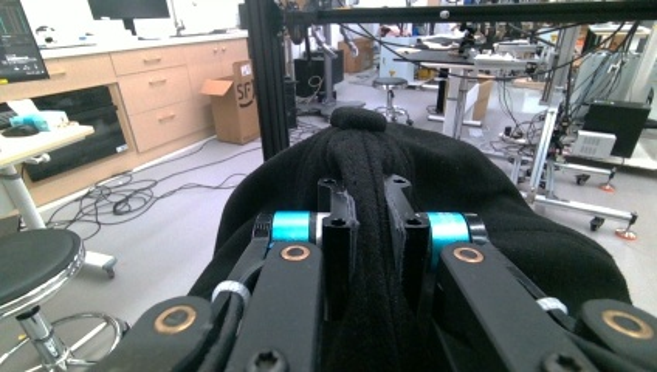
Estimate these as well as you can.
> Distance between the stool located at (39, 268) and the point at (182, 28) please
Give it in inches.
108 inches
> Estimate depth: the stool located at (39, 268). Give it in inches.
31 inches
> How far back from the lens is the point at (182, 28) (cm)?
294 centimeters
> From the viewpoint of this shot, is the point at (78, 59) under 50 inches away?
no
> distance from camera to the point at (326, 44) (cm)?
359 centimeters
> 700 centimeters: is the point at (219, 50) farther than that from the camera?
no
